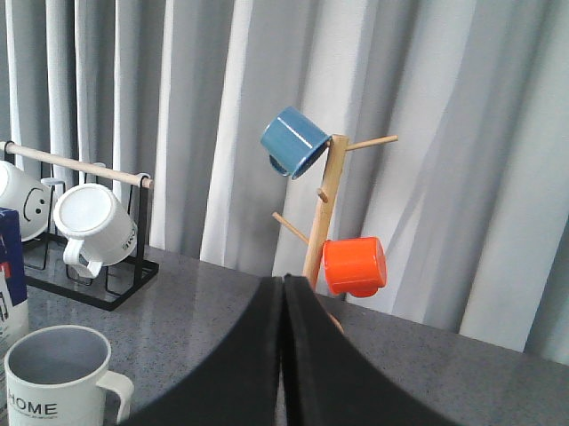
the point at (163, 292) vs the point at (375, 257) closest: the point at (375, 257)
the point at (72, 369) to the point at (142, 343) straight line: 13.8 centimetres
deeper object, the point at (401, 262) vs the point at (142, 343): the point at (401, 262)
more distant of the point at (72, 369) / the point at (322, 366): the point at (72, 369)
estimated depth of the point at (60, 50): 73.9 centimetres
